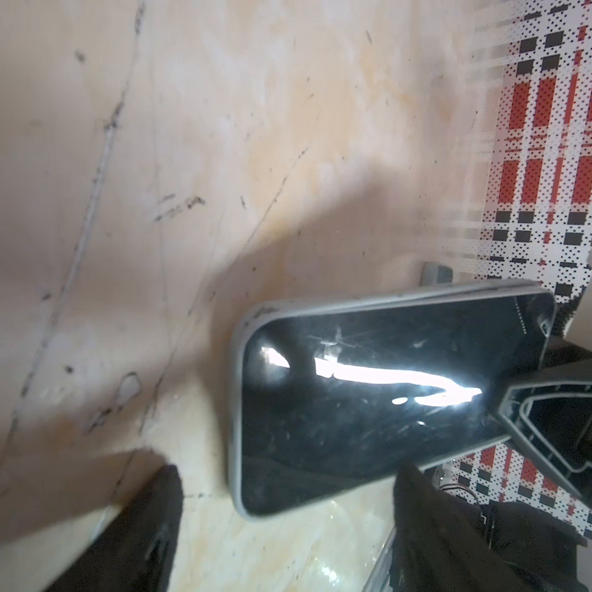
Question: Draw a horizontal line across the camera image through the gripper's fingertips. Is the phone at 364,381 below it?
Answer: No.

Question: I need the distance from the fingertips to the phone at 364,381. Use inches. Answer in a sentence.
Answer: The distance separating the phone at 364,381 from the fingertips is 1.8 inches.

